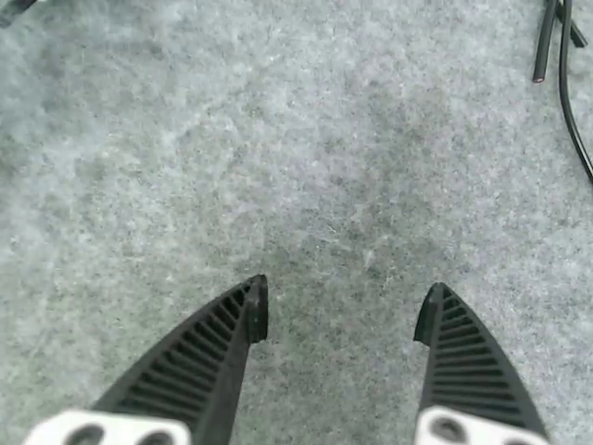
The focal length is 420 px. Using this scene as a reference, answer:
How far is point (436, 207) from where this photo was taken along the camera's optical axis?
17.4 centimetres

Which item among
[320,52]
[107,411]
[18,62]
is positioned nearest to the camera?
[107,411]

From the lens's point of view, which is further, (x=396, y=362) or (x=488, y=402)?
(x=396, y=362)

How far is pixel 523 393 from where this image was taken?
3.27 inches

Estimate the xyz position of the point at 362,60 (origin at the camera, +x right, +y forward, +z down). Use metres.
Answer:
(0.025, 0.183, -0.071)

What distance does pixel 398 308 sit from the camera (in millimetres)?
161

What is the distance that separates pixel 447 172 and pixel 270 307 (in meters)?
0.095

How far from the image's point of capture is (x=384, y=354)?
0.509 feet

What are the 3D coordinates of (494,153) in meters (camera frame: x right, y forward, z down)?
(0.084, 0.186, -0.031)

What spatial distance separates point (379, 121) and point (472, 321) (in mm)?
99

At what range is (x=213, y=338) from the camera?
0.103 m

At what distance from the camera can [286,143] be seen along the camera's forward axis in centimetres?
16.7

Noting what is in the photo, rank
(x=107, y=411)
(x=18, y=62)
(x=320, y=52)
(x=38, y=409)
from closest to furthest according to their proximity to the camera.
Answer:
(x=107, y=411), (x=38, y=409), (x=18, y=62), (x=320, y=52)

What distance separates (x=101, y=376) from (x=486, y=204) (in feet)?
0.527

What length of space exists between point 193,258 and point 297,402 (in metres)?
0.062

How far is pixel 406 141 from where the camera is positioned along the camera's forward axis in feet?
0.585

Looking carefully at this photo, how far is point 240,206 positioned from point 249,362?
0.184ft

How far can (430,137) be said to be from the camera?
0.181 m

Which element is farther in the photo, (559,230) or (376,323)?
(559,230)

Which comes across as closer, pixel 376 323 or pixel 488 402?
pixel 488 402

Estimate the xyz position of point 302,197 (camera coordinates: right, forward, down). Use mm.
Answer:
(-1, 163, -10)

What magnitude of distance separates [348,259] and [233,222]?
4.6cm

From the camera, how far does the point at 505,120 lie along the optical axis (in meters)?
0.192
